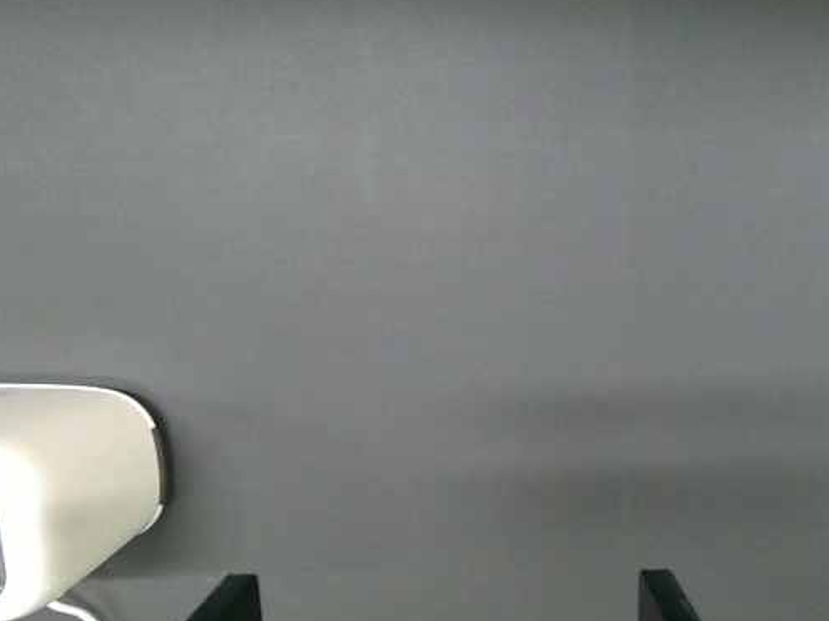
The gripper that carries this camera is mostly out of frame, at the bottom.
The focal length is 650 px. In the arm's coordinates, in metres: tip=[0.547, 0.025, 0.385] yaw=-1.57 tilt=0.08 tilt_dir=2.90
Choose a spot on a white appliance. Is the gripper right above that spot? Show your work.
White appliance: pixel (44, 494)
Where the gripper would land: (490, 365)
Error right in the image ≈ -0.288 m
Error up in the image ≈ -0.057 m
Image right, in the arm's axes = (cos(yaw), sin(yaw)) = (cos(-1.57), sin(-1.57)) = (0.001, -1.000)
Image up, in the arm's axes = (-sin(yaw), cos(yaw)) = (1.000, 0.001)
Move = error right × image right + error up × image up = -0.288 × (0.001, -1.000) + (-0.057) × (1.000, 0.001) = (-0.057, 0.288) m
Goal = tip + move = (0.547, 0.025) + (-0.057, 0.288) = (0.490, 0.313) m
Distance to move = √((-0.057)² + 0.288²) = 0.294 m
Lined up (within 0.02 m)? 0.294 ≥ 0.02, so no
